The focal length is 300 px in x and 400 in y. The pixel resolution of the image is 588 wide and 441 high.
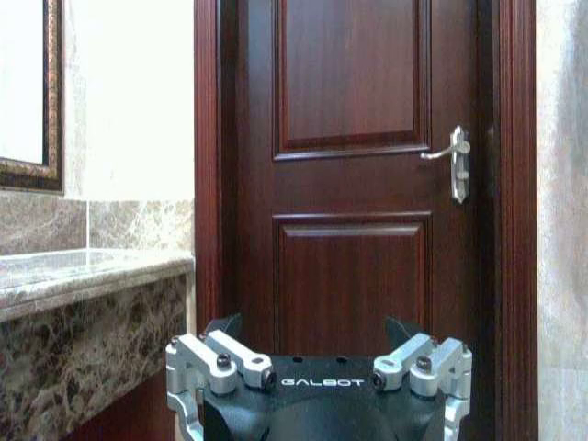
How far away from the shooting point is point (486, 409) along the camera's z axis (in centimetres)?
73.1

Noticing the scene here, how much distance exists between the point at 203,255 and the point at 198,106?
1.052 ft

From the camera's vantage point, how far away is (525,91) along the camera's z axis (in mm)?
663

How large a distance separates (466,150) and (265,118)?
0.57m

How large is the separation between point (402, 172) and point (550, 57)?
0.37m

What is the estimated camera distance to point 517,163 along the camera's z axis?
666 mm

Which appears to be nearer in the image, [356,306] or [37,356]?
[37,356]

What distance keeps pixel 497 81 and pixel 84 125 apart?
1182 mm

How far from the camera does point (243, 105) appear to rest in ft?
3.10

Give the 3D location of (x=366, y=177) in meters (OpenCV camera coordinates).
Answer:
(0.197, -0.103, 0.861)

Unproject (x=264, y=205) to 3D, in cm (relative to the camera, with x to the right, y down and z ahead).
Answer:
(-10.5, -4.7, 92.9)

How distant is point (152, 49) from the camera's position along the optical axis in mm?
912

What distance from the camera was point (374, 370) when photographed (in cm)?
12.7

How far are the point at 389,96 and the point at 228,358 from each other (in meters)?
0.83

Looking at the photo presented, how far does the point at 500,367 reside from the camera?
2.235ft

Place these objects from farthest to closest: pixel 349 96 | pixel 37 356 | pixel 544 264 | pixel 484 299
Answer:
1. pixel 349 96
2. pixel 484 299
3. pixel 544 264
4. pixel 37 356

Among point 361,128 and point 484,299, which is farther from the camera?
point 361,128

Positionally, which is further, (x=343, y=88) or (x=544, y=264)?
(x=343, y=88)

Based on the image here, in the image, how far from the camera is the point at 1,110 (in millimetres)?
744

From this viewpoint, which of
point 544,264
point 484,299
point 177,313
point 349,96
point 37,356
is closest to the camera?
point 37,356

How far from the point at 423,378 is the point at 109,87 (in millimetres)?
1113

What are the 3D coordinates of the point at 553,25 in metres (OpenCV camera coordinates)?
(0.576, -0.339, 0.669)

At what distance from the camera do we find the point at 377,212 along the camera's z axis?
85.3 centimetres
